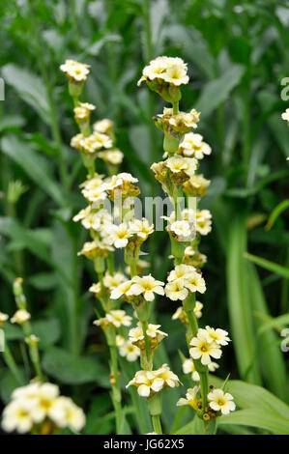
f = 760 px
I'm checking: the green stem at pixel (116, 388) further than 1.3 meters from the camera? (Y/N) N
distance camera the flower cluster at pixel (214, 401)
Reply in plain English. That's 0.462 meters.
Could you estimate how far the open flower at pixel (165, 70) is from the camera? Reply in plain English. 0.458 meters.
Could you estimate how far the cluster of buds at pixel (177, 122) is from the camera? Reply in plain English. 0.457 meters.
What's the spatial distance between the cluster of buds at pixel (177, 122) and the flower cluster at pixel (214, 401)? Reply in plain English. It's about 0.171 meters.
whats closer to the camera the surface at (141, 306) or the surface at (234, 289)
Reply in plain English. That would be the surface at (141, 306).
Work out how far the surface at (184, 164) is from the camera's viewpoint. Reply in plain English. About 0.455 meters from the camera.
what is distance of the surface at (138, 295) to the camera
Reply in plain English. 0.454 meters, roughly.
